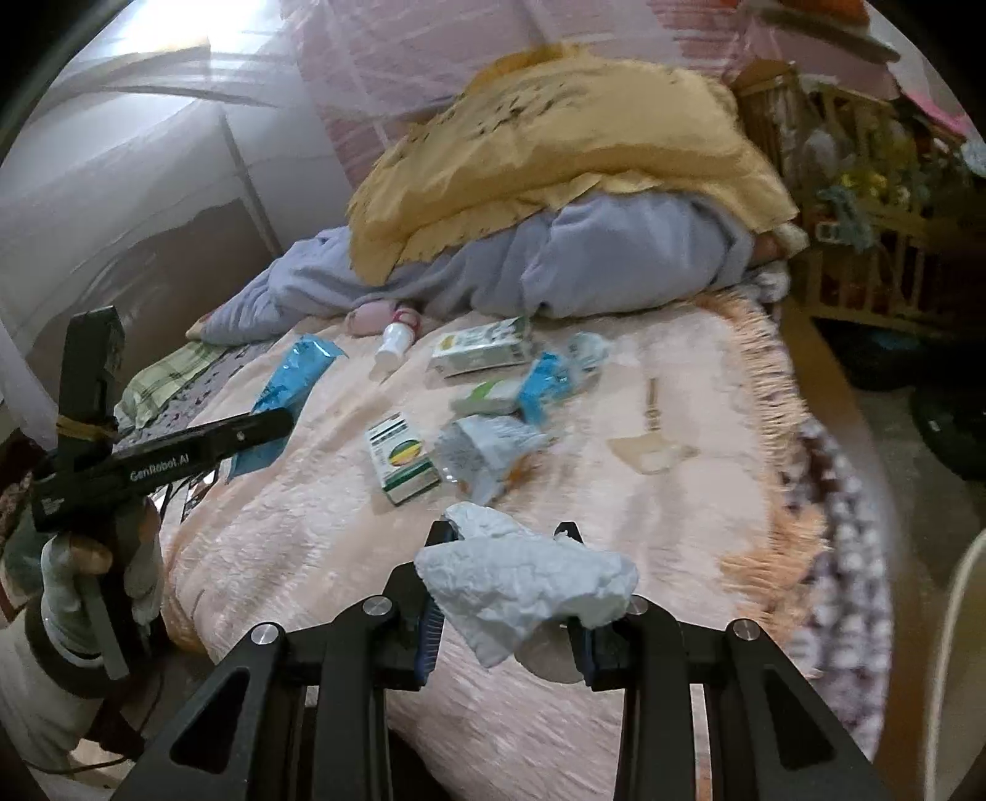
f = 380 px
### Using the white tissue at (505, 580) as the anchor, which vertical direction in the image is the bottle? Answer up or down.
up

### Does the small box at (405, 471) come in narrower than 3 centimeters? Reply YES or NO.
NO

### If the small box at (405, 471) marks the destination, how far should the bottle at (402, 332) travel left/right, up/down and forward/back as the camera sees it? (in centimeters)
6.2 to the right, 18.3 down, 22.0 back

### Is the white tissue a place that the small box at (405, 471) reaches by moving closer to the camera or farther from the camera?
closer

